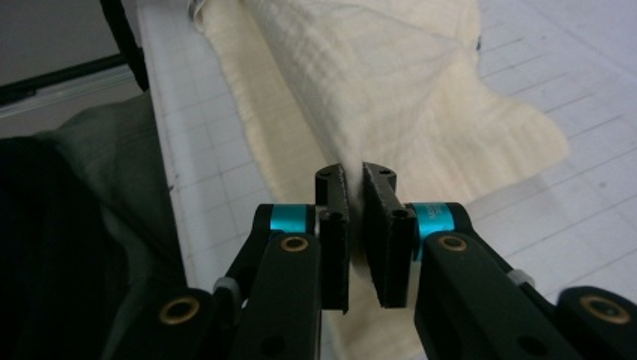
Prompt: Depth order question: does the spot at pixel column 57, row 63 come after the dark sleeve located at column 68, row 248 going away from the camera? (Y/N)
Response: Y

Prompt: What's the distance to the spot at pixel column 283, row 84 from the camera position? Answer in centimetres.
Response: 20.5 centimetres

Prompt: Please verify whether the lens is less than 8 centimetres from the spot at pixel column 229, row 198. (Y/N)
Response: N

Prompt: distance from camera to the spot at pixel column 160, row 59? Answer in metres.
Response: 0.234 metres

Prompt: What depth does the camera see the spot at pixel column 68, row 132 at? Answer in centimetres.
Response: 30.0 centimetres

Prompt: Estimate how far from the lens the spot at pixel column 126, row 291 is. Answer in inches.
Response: 9.4 inches

